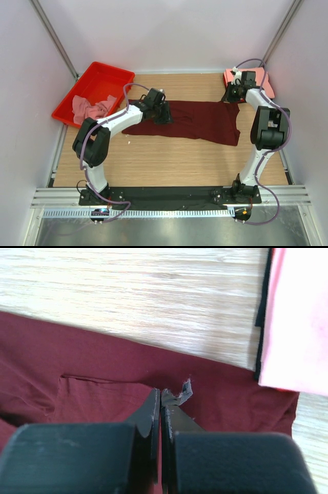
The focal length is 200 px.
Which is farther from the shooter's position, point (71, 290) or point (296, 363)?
point (71, 290)

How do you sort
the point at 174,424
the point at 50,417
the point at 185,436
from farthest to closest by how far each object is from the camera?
1. the point at 50,417
2. the point at 174,424
3. the point at 185,436

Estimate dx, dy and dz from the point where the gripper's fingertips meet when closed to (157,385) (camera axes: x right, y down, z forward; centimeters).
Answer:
(-0.5, -0.2, 6.5)

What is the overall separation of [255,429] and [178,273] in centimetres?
16.7

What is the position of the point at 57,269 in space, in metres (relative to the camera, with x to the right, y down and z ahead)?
(-0.126, -0.118, 0.233)

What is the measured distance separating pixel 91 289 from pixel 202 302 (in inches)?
4.93

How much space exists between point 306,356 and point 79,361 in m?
0.222

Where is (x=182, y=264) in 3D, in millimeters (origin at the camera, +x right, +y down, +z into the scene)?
(17, -102, 192)

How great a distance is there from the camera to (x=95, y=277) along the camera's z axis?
221 millimetres

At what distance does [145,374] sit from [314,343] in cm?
14.9

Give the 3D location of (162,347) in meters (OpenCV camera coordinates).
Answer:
(-0.003, -0.025, 0.211)

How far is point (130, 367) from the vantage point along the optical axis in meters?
0.220

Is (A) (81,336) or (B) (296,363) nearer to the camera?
(B) (296,363)

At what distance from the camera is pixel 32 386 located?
26.5cm

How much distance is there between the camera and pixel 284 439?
1.32 inches

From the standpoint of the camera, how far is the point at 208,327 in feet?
0.638

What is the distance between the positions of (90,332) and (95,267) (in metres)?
0.071

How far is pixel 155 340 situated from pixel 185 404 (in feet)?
0.239

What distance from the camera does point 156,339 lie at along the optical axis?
21.1cm

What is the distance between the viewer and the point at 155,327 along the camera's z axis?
0.209 meters

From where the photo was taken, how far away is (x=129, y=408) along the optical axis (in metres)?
0.228

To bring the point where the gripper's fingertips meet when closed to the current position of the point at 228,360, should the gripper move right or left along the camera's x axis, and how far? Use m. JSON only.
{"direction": "right", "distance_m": 0.065}

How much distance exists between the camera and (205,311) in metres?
0.193

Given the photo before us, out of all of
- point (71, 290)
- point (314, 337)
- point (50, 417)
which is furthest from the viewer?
point (50, 417)

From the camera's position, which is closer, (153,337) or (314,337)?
(314,337)

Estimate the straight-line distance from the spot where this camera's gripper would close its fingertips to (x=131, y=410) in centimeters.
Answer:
9.1

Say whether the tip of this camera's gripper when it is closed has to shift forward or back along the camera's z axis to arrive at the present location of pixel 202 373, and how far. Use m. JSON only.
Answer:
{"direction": "forward", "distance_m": 0.050}
